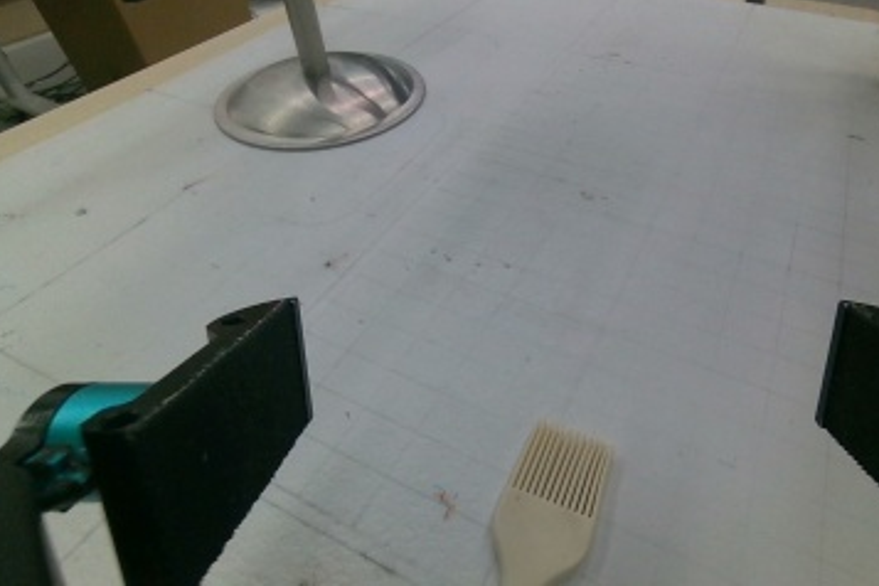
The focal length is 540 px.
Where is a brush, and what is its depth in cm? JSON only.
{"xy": [550, 501], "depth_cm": 17.8}
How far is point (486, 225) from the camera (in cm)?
28.9
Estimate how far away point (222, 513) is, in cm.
6.6
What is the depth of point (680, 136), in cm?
35.4
